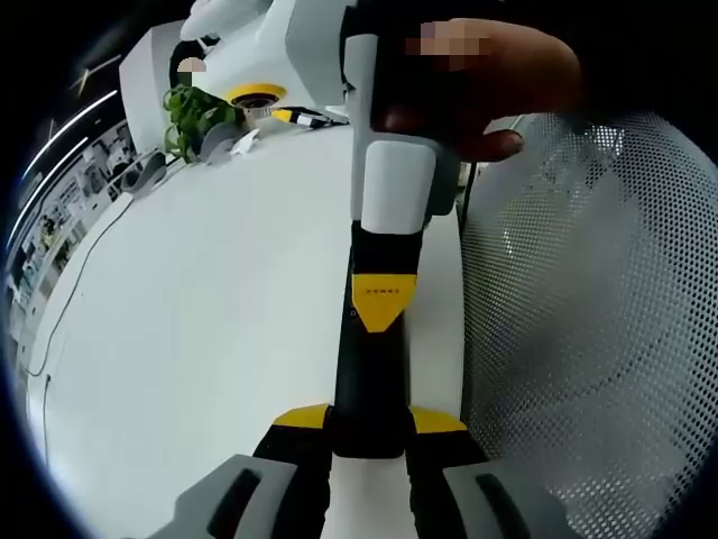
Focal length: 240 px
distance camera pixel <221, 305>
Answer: 16.0 cm.
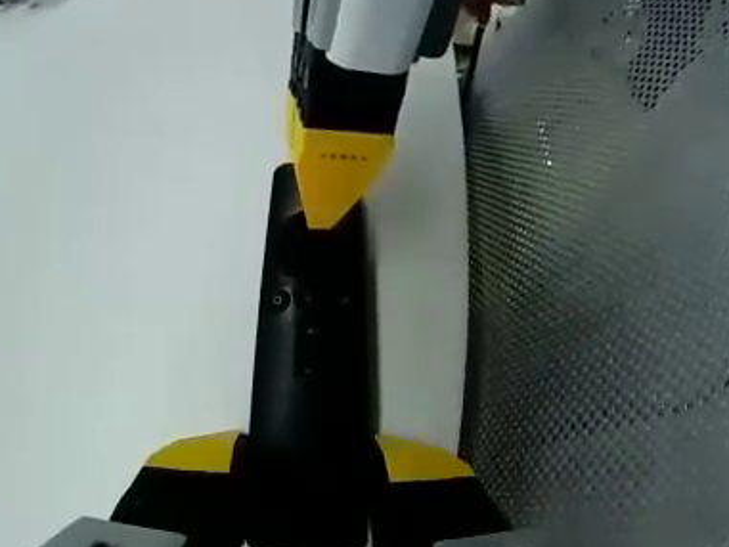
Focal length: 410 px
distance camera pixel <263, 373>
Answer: 12.9 cm.
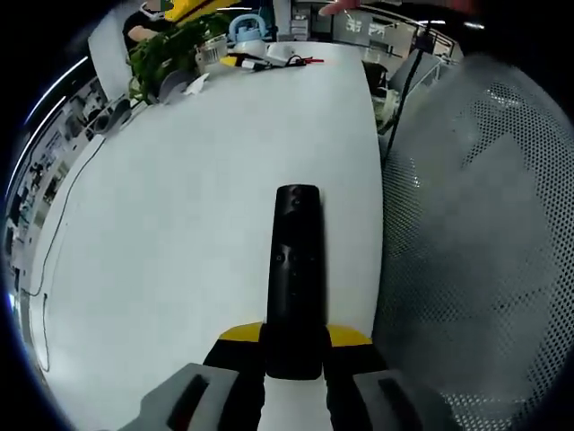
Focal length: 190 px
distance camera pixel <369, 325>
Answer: 11.8 cm.
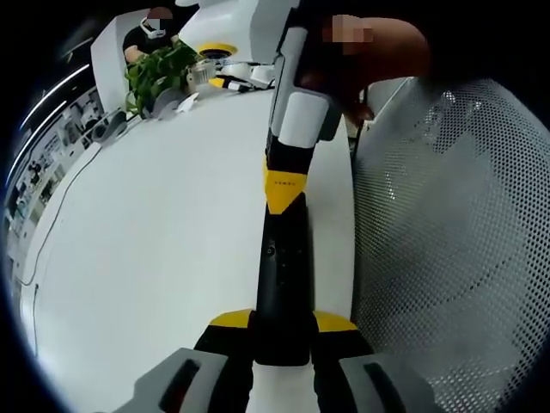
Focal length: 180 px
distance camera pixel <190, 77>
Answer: 40.3 cm.
